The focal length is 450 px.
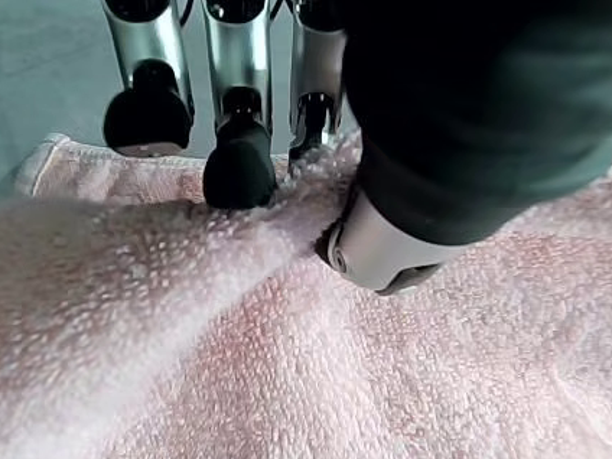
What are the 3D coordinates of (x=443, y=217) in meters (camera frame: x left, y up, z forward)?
(-0.025, 0.002, 0.082)

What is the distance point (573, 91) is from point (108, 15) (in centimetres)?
11.9

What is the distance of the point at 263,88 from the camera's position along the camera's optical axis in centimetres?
14.8

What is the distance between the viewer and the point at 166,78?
130 millimetres

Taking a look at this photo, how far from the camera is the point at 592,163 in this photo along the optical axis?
6.5cm

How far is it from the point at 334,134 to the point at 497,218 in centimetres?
6.7

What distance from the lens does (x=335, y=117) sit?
137mm

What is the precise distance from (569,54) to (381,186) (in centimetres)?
4.1

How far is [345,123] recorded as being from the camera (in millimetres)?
144

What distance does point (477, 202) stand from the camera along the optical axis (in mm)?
74

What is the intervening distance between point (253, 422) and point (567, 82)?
0.402 feet

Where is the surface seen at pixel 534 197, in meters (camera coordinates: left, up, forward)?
(-0.036, 0.005, 0.072)

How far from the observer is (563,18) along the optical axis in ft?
0.152

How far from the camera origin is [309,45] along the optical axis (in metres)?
0.130

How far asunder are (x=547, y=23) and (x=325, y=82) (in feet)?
0.307

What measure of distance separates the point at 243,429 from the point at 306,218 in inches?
2.67

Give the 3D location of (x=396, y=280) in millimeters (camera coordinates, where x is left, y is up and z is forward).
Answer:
(-21, -12, 105)

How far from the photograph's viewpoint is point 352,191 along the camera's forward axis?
0.338ft
